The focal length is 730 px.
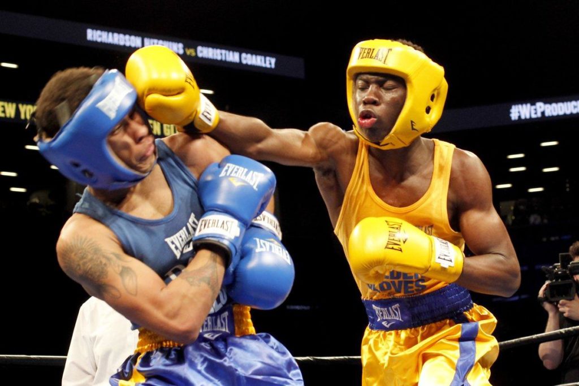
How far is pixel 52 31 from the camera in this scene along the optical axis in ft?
25.6

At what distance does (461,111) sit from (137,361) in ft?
32.0

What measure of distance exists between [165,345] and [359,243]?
0.76 m

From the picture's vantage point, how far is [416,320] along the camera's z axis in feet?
7.82

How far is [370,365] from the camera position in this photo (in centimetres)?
245

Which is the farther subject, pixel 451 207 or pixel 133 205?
pixel 451 207

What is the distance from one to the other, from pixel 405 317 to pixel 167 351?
1.00 metres

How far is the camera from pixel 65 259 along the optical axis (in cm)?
156

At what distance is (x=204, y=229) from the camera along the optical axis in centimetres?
160

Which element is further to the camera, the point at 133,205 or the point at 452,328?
the point at 452,328

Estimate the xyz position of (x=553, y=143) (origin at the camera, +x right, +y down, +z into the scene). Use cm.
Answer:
(392, -74, 1080)

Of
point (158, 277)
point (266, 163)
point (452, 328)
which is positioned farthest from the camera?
point (266, 163)

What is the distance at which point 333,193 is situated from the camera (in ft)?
8.35

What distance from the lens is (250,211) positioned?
166 cm

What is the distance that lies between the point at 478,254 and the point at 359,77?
2.28ft

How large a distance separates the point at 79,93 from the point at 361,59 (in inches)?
42.0

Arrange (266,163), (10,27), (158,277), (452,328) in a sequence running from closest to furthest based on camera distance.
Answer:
(158,277), (452,328), (10,27), (266,163)

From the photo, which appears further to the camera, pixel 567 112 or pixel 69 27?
pixel 567 112

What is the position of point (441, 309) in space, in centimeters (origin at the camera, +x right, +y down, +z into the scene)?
(50, 38, 238)

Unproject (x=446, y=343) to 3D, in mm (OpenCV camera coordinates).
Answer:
(499, 478, 2305)

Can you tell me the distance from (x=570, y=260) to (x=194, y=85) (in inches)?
80.1

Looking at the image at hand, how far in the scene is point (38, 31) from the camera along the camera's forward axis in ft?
25.2

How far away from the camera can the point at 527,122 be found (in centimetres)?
1049
